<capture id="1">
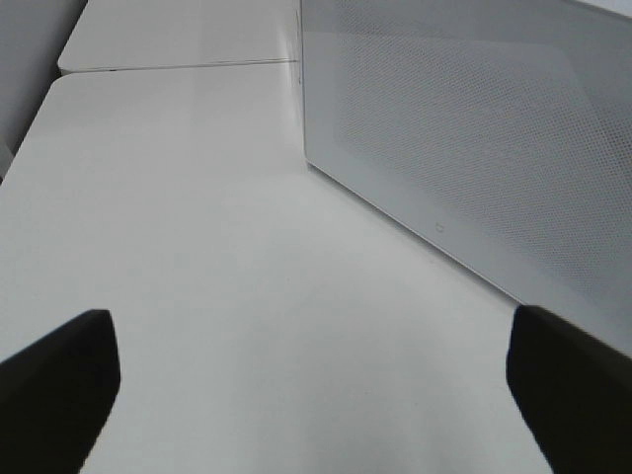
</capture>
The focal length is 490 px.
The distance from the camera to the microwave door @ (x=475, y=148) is 35.4 centimetres.
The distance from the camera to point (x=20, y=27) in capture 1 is 64.5 centimetres.
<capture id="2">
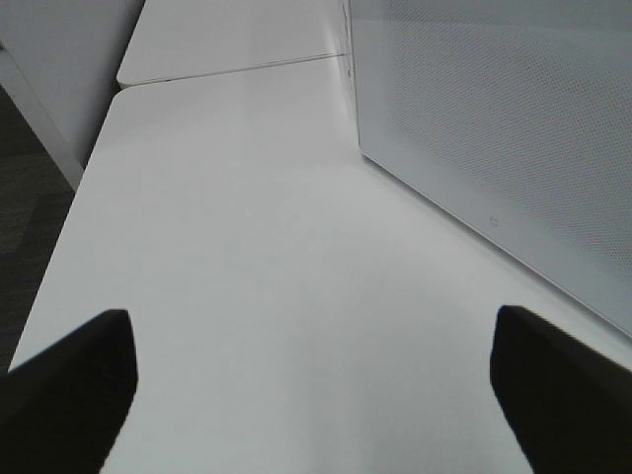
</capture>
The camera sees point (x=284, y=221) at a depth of 49.0 centimetres.
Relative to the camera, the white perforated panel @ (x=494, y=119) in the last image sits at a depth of 34.1 centimetres.
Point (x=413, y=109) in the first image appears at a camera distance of 37.9 centimetres.
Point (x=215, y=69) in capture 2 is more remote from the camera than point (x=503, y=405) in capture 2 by 59.4 centimetres.
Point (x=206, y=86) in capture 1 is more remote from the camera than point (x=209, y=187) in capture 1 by 13.1 centimetres.
